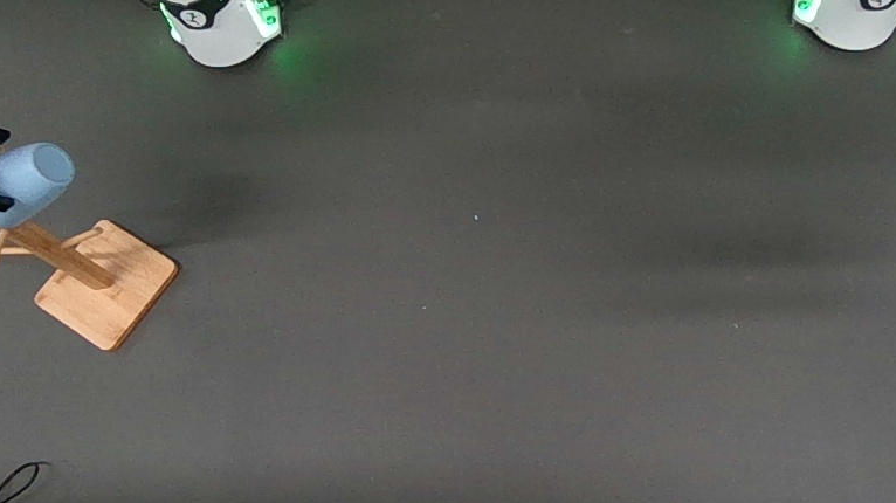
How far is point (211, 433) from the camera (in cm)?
104.7
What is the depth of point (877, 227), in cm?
111.8
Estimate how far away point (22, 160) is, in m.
0.817
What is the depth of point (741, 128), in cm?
118.7
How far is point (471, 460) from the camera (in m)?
1.031
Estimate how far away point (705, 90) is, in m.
1.212
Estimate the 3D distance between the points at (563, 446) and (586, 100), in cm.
54.1
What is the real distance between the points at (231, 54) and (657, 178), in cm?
71.7
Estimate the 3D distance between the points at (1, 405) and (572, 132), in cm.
92.1
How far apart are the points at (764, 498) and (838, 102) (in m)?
0.626
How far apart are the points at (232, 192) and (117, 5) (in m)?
0.443
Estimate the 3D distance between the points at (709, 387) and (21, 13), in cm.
131.2
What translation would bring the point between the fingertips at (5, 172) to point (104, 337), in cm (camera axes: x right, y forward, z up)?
-2.1, 24.3, -20.2
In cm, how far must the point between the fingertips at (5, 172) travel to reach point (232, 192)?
35.8
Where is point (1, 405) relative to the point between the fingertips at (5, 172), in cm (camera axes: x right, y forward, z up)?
-16.2, 23.2, -29.7
